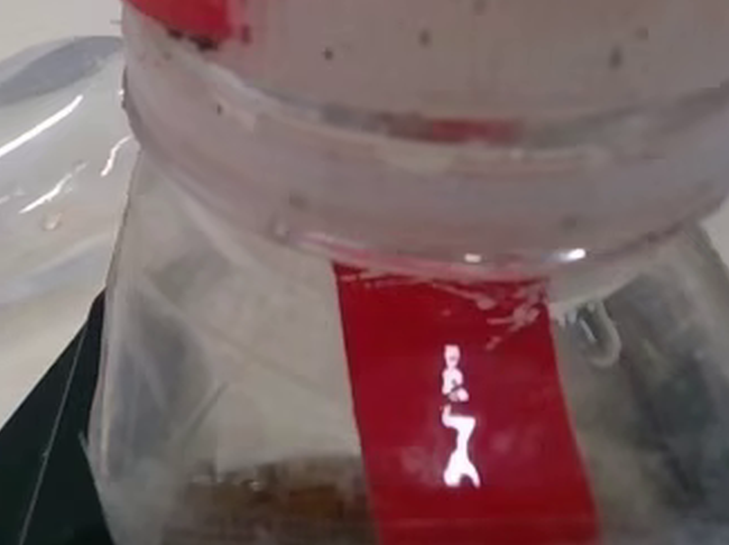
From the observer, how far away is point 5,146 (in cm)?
24.1

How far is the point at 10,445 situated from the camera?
6.8 cm

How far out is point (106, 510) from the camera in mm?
65

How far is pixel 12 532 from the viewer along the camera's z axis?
61 millimetres

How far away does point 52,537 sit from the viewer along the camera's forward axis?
0.061 meters

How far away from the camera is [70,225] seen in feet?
0.838

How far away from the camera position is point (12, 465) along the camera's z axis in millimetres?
66

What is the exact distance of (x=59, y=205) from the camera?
25.2 cm

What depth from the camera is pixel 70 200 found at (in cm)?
25.3
